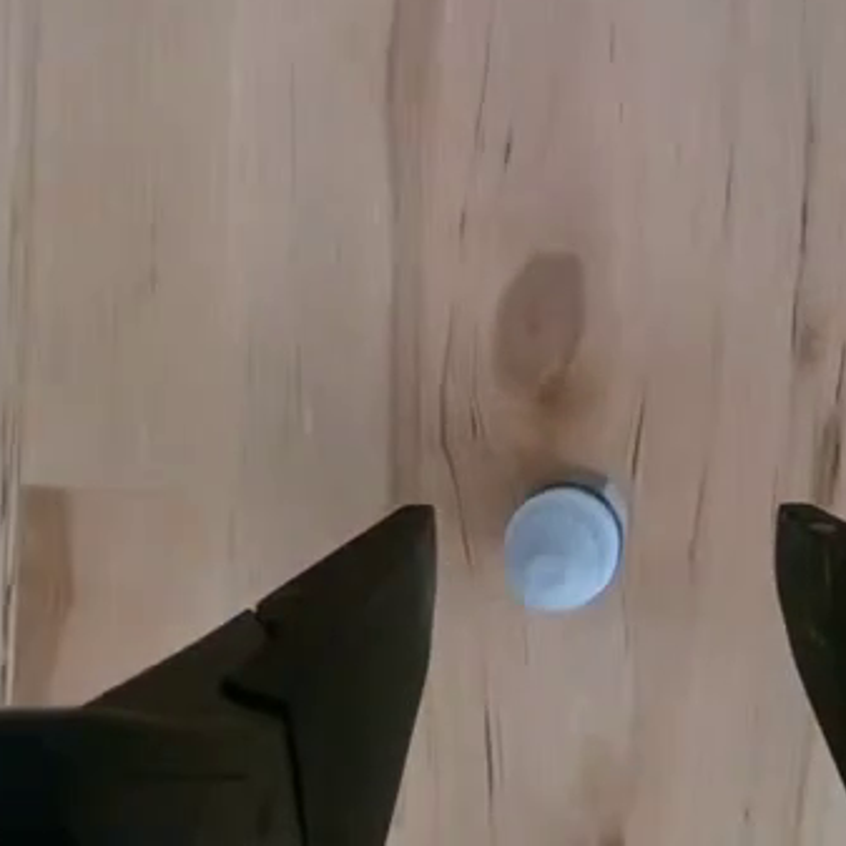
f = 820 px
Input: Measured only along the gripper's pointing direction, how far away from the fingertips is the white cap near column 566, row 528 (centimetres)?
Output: 1.3 centimetres
